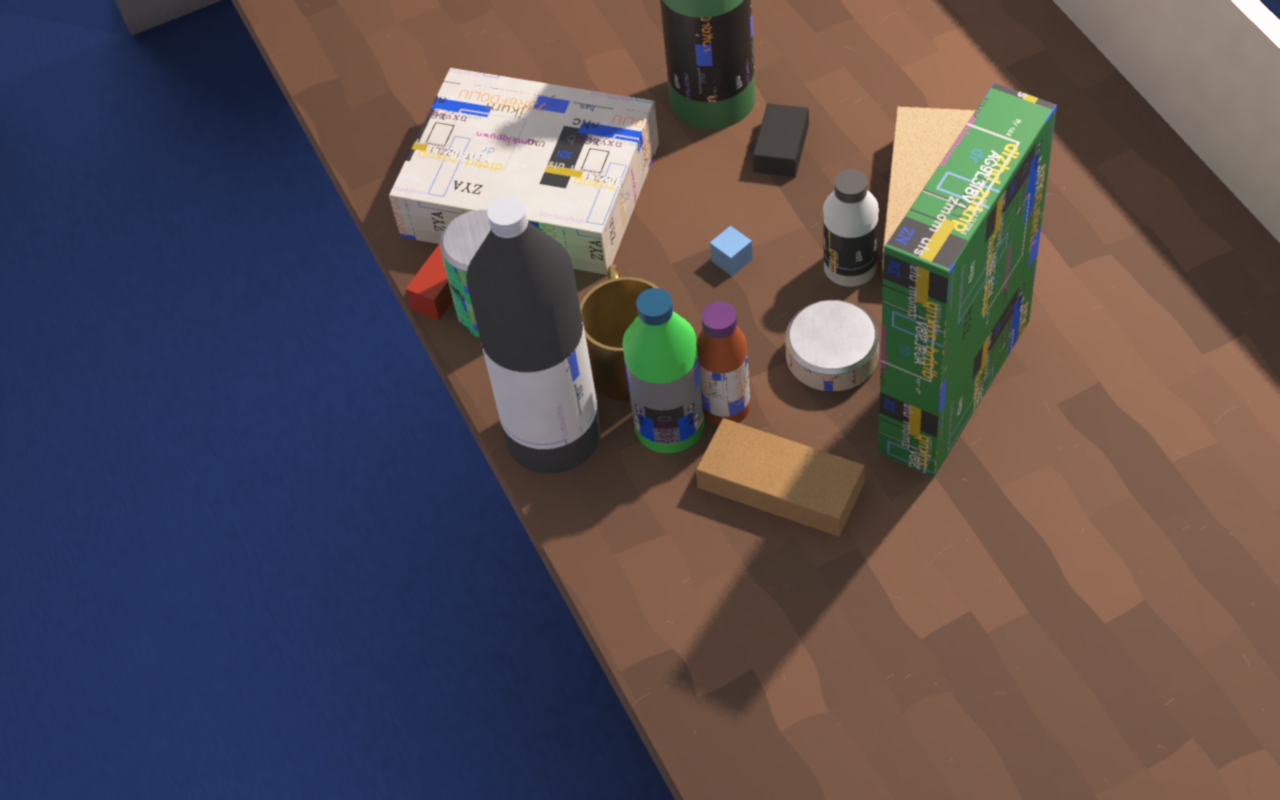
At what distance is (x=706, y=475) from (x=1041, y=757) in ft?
1.228

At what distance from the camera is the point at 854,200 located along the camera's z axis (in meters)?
1.788

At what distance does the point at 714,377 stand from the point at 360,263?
153.0 cm

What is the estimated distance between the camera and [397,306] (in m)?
3.104

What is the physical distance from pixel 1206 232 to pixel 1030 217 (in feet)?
0.951

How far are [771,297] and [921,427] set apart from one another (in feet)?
0.811

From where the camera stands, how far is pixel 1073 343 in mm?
1813

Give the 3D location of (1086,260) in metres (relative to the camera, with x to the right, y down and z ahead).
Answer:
(0.422, -0.132, 1.867)

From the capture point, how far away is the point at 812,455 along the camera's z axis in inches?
68.08

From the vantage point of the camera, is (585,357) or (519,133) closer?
(585,357)

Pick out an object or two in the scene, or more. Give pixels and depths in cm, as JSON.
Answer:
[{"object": "box", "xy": [962, 277], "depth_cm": 155.0}, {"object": "bottle", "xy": [533, 342], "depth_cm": 161.9}]

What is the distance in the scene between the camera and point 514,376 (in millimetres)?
1660

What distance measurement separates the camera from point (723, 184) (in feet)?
6.429

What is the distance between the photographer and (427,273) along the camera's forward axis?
1.884 meters

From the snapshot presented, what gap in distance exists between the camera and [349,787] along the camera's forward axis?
2634 mm

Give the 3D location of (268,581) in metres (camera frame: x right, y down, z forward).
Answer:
(-0.532, 0.260, 2.831)

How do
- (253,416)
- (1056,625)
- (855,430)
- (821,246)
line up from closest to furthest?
1. (1056,625)
2. (855,430)
3. (821,246)
4. (253,416)

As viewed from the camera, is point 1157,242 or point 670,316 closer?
point 670,316
